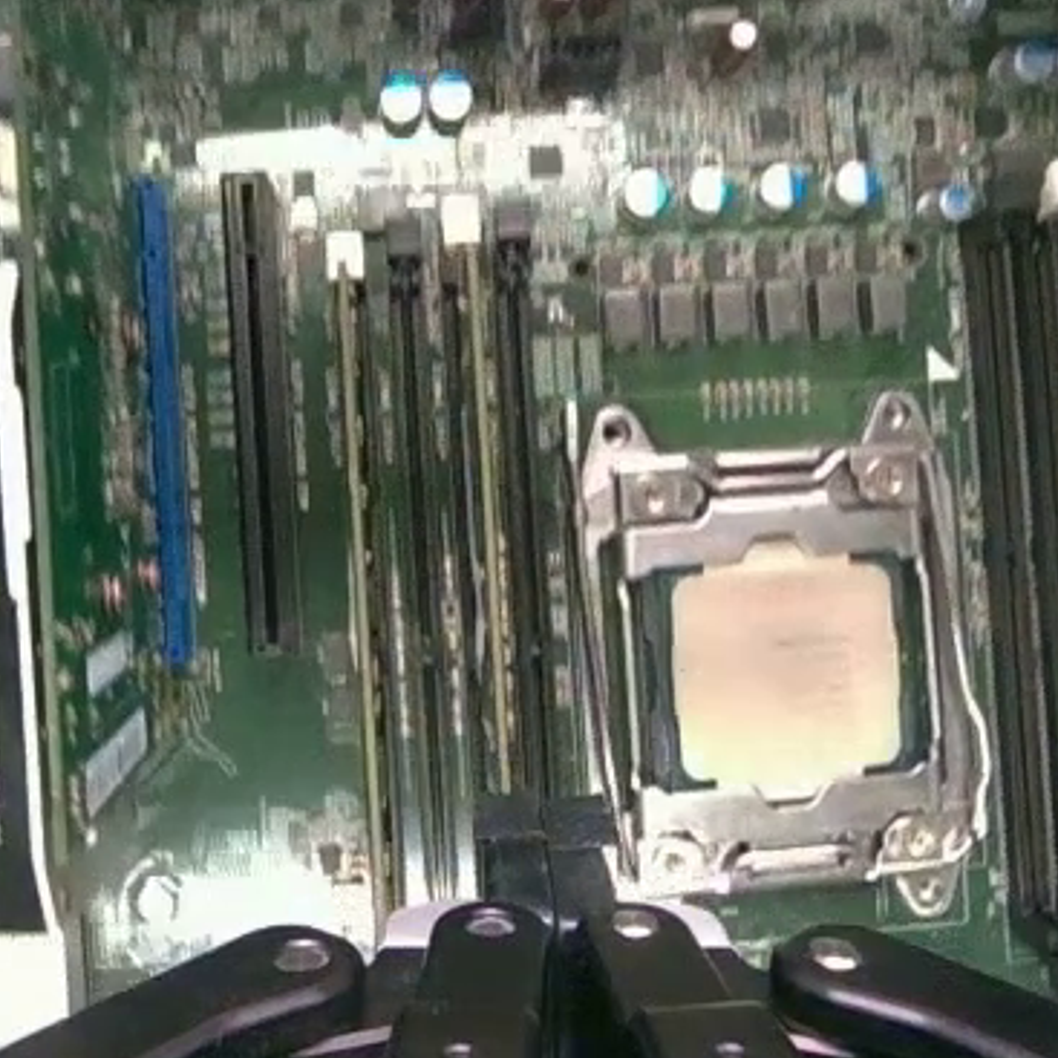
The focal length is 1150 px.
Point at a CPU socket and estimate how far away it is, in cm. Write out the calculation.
Pixel: (791, 716)
Opposite edges: (773, 451), (795, 883)
Size in the image = sqrt((795 - 773)**2 + (883 - 451)**2) = 433 px
Actual size ~ 8.3 cm
Distance from the camera = focal length * actual size / size in the image = 1150 * 8.3 / 433 = 22.0 cm
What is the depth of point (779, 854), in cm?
21.7
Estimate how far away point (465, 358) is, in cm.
21.8
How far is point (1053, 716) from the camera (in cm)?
22.3
